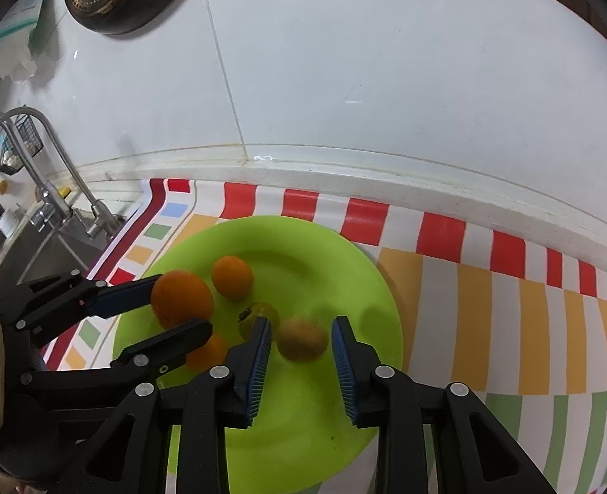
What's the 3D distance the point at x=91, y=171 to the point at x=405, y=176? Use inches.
21.9 inches.
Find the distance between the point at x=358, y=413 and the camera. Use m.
0.065 meters.
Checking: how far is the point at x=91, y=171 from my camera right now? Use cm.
36.9 centimeters.
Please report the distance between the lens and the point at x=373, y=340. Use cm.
14.7 centimeters.
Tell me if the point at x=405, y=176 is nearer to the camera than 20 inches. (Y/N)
Y.
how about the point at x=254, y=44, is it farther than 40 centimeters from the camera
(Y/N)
N.
